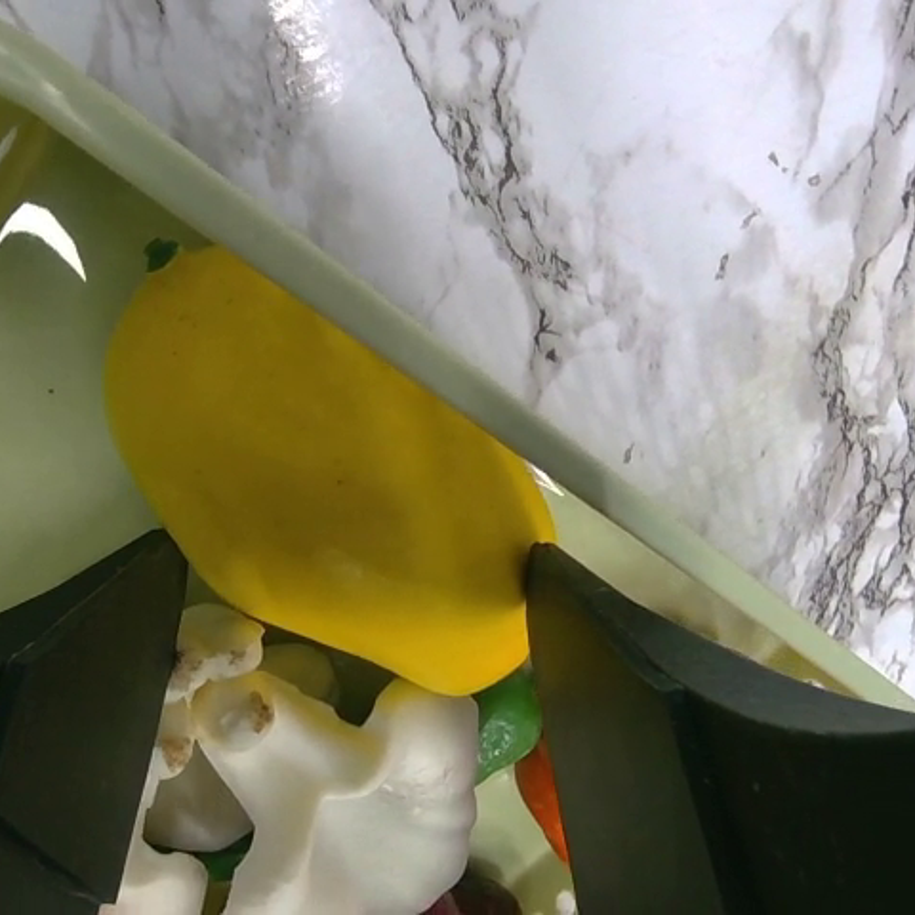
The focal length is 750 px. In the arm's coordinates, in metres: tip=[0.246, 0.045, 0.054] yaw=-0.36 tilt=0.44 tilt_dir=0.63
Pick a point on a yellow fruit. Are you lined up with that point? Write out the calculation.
Yellow fruit: at (317, 477)
Going straight down, the gripper lands at: (348, 560)
Error right in the picture ≈ -0.007 m
Error up in the picture ≈ 0.024 m
Picture right, in the arm's axes = (cos(yaw), sin(yaw)) = (cos(-0.36), sin(-0.36)) = (0.936, -0.352)
Picture up, in the arm's axes = (-sin(yaw), cos(yaw)) = (0.352, 0.936)
Move = error right * picture right + error up * picture up = -0.007 * (0.936, -0.352) + 0.024 * (0.352, 0.936) = (0.002, 0.025) m
Goal = tip + move = (0.246, 0.045) + (0.002, 0.025) = (0.248, 0.070) m
Length of the move = sqrt(0.002^2 + 0.025^2) = 0.025 m
Lined up (within 0.02 m)? 0.025 >= 0.02, so no
